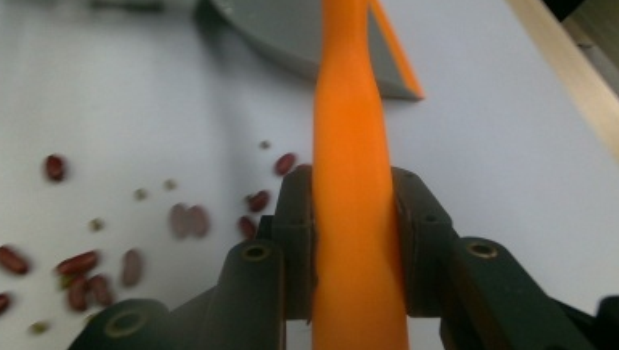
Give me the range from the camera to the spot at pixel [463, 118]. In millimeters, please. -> 256 mm, roughly.
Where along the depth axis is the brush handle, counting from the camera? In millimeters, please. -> It's 84 mm away.
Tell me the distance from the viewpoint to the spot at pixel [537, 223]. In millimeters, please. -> Roughly 218 mm.
